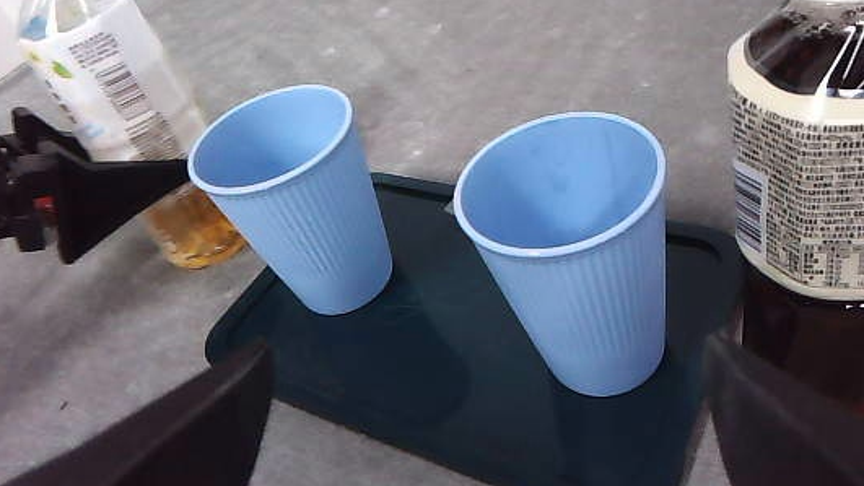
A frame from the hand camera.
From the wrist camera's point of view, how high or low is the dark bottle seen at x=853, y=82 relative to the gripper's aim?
up: 30 mm
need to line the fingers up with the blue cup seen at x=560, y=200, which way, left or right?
right
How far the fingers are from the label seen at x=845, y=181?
123 mm
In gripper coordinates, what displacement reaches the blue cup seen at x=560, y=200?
right: 33 mm, down: 55 mm and forward: 205 mm
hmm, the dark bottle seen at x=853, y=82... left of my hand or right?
right
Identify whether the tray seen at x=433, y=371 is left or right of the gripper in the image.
left
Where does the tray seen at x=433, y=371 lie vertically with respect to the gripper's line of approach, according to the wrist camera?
down: 144 mm
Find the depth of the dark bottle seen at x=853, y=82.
185 mm
